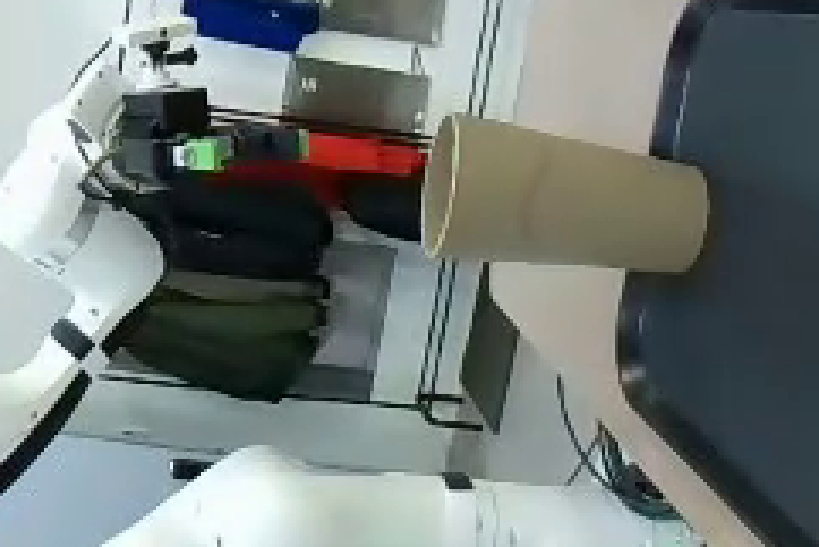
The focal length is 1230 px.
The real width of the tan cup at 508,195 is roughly 2.8 inches.
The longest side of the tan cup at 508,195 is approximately 6.8 inches.
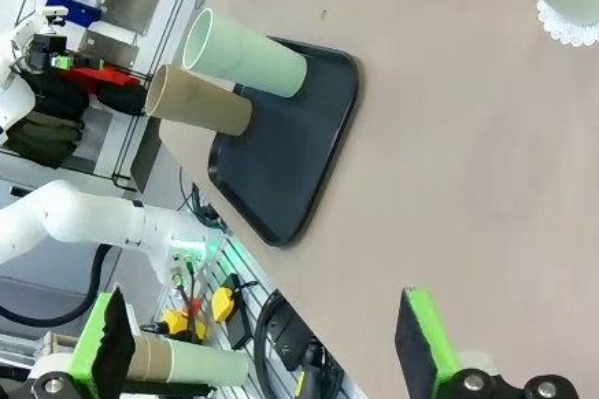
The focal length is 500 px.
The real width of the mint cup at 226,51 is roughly 2.9 inches.
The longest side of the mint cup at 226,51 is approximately 6.8 inches.
